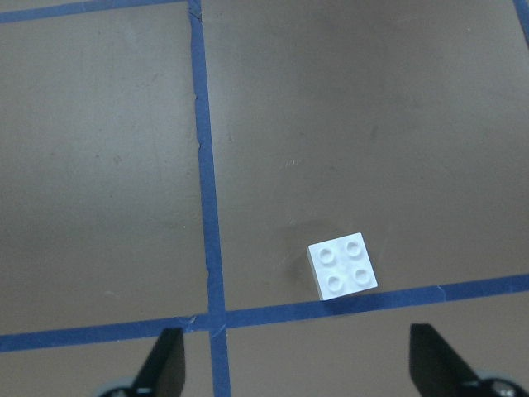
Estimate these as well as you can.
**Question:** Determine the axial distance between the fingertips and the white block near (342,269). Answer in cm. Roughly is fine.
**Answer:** 6 centimeters.

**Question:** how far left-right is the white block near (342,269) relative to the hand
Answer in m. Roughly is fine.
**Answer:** Right by 0.03 meters.

